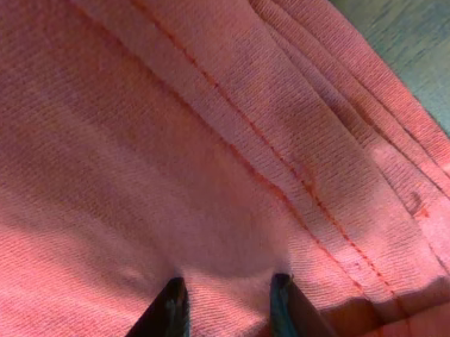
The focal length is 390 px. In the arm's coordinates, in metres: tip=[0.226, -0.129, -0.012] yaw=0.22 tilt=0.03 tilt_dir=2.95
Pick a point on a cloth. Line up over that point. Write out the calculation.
Cloth: at (137, 124)
Going straight down, the gripper lands at: (226, 308)
Error right in the picture ≈ -0.017 m
Error up in the picture ≈ 0.048 m
Picture right, in the arm's axes = (cos(yaw), sin(yaw)) = (cos(0.22), sin(0.22)) = (0.976, 0.218)
Picture up, in the arm's axes = (-sin(yaw), cos(yaw)) = (-0.218, 0.976)
Move = error right × picture right + error up × picture up = -0.017 × (0.976, 0.218) + 0.048 × (-0.218, 0.976) = (-0.027, 0.043) m
Target = tip + move = (0.226, -0.129) + (-0.027, 0.043) = (0.199, -0.086) m
Length of the move = √((-0.027)² + 0.043²) = 0.051 m
Lined up before the move (within 0.02 m)? 0.051 ≥ 0.02, so no
